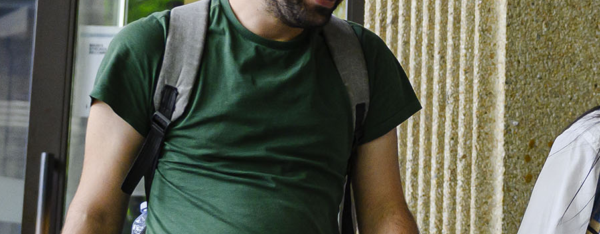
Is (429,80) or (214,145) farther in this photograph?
(429,80)

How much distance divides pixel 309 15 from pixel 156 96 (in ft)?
0.98

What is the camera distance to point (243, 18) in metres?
2.19

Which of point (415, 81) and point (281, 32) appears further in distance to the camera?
point (415, 81)

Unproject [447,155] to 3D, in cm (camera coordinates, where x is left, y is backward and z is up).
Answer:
(-40, -335, -10)

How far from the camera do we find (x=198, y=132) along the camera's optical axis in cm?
209

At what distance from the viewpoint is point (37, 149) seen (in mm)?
3863

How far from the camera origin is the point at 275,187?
2.07m

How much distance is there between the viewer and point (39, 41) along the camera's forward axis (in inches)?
153

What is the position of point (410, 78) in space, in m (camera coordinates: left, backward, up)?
(-0.32, -3.52, 0.11)

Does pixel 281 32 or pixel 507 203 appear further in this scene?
pixel 507 203

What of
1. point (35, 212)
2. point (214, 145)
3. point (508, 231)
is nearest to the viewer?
point (214, 145)

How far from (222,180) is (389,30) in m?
1.66

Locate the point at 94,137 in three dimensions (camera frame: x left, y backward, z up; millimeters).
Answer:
(357, -2123, -35)

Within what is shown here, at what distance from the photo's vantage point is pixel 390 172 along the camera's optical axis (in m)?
2.31

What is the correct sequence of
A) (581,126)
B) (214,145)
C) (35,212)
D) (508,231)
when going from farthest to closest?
(35,212), (508,231), (581,126), (214,145)

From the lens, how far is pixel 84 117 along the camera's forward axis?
4202 millimetres

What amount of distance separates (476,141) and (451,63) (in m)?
0.25

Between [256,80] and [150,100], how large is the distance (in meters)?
0.19

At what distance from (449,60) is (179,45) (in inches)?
55.6

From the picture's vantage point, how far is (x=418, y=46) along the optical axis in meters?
3.52

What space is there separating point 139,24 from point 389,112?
1.63 feet

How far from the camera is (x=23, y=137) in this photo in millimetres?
5105
